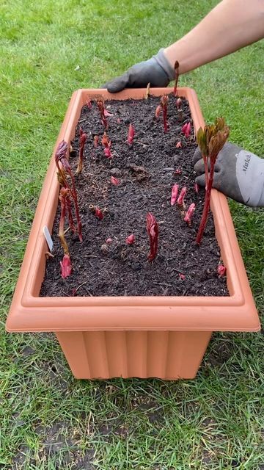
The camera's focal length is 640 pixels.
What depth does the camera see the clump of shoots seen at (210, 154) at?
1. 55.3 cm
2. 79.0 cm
2
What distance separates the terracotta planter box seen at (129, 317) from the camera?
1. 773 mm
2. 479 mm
1
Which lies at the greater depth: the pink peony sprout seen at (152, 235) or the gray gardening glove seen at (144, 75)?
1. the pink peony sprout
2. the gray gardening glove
2
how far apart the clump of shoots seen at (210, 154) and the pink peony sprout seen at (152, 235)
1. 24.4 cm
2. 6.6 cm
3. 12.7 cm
3
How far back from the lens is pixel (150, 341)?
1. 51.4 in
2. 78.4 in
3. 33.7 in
3
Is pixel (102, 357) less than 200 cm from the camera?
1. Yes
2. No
1
